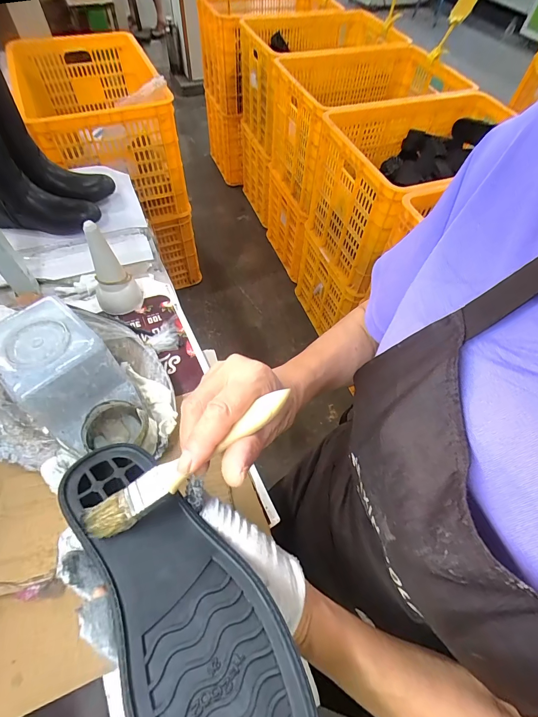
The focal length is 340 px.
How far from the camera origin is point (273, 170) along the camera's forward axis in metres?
1.521

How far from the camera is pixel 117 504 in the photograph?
20.9 cm

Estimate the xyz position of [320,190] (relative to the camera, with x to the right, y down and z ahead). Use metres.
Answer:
(0.174, -0.566, 1.150)

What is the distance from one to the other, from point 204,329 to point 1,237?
1.055m

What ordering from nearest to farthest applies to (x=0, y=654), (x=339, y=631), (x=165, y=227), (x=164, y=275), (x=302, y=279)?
(x=339, y=631)
(x=0, y=654)
(x=164, y=275)
(x=165, y=227)
(x=302, y=279)

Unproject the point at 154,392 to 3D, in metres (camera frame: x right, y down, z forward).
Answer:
(-0.154, 0.046, 0.458)

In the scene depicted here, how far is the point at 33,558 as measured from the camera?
0.361 metres

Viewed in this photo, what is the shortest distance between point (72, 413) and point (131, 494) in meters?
0.222

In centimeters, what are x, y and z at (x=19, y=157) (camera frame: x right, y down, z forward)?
(-45.1, -36.4, 61.5)

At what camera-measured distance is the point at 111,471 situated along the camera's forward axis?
24.4 cm

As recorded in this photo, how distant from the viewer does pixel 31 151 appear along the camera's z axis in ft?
2.043

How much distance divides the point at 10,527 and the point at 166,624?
0.307 metres

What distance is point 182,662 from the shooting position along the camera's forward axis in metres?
0.174

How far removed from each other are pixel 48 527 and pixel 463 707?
0.405m

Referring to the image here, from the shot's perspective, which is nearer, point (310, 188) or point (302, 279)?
point (310, 188)

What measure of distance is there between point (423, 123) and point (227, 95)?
0.975m

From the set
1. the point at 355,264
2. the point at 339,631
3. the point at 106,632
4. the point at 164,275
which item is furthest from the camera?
the point at 355,264

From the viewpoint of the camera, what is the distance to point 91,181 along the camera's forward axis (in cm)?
68.5

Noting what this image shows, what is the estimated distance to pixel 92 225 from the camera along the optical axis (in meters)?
0.457

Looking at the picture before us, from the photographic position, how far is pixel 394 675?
226mm

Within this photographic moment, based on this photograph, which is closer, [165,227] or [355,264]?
[355,264]

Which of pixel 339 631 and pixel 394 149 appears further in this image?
pixel 394 149

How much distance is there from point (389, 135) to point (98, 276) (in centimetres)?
112.3
